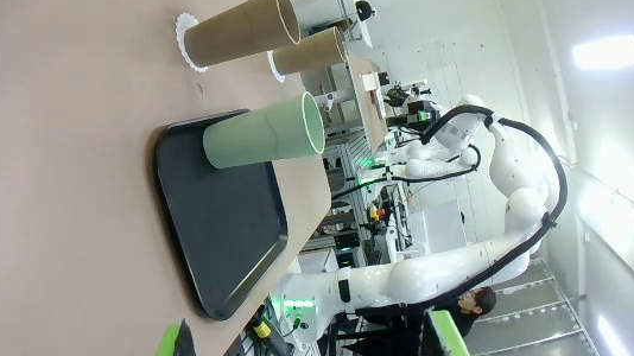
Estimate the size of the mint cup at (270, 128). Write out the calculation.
Real size ≈ 17.1 cm
Edges: (203, 139), (322, 121)
Apparent size = √((322 - 203)² + (139 - 121)²) = 120 px
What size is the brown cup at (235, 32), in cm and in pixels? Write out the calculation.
Real size ≈ 16.9 cm
Edges: (187, 49), (295, 13)
Apparent size = √((295 - 187)² + (49 - 13)²) = 114 px
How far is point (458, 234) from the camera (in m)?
2.469
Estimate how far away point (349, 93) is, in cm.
254.0
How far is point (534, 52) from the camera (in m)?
4.031
